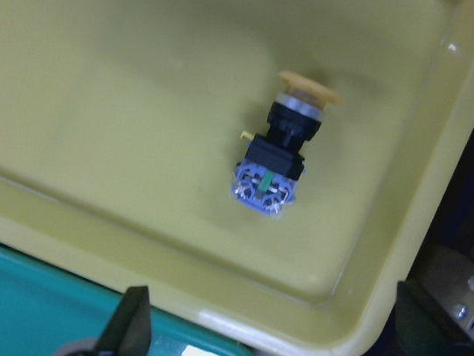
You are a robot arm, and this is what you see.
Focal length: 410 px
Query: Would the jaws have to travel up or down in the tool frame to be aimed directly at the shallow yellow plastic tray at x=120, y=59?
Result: Up
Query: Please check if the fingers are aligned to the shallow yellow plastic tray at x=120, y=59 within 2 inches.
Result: No
